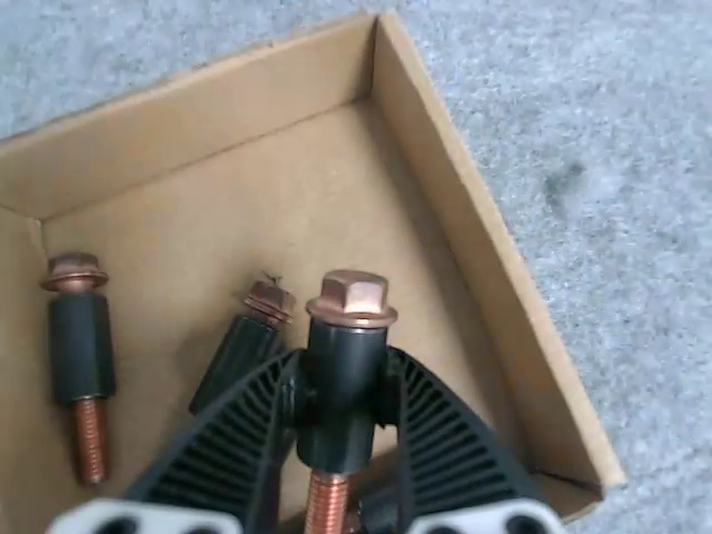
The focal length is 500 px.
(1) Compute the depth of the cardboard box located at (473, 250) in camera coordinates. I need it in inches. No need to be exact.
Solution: 6 in.
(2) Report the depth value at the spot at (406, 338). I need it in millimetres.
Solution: 177 mm.
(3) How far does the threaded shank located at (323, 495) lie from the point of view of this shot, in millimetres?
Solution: 123 mm.
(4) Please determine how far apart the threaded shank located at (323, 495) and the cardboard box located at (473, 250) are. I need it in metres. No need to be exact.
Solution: 0.09 m.
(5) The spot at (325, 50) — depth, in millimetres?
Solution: 170 mm.
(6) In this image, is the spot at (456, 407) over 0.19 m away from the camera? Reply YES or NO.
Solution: NO.
